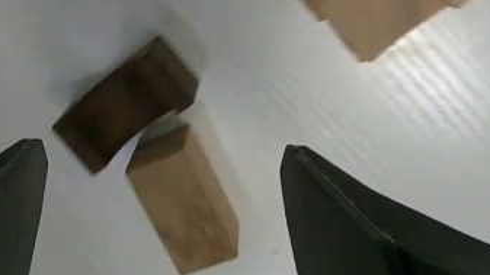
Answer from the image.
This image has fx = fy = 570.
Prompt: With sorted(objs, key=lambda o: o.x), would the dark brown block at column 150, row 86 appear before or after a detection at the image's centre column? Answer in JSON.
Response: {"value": "before"}

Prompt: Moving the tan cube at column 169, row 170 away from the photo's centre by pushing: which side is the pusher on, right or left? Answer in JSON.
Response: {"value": "right"}

